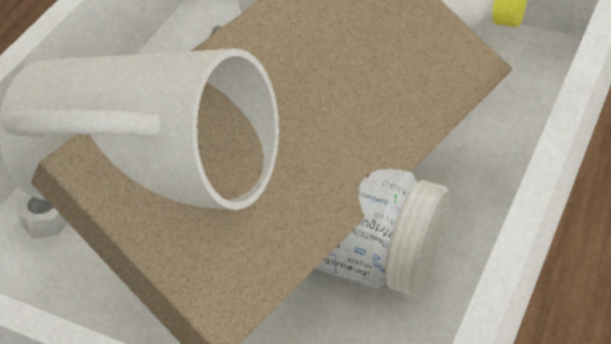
From the lens, the box near column 340, row 124 is about 500 millimeters away.
From the lens, the nut near column 37, row 220 is about 537 millimeters away.
From the lens, the mug near column 154, row 126 is about 415 millimeters away.
From the lens, point column 161, row 248 is about 430 millimeters away.
From the lens, point column 229, row 37 is about 496 millimeters away.
From the lens, point column 105, row 296 is about 516 millimeters away.
The real-world distance between the mug near column 154, row 126 and the nut near column 37, row 220 is approximately 155 millimeters.
Weighing point column 189, row 325 against point column 563, row 226 for camera distance, the nearer is point column 189, row 325.
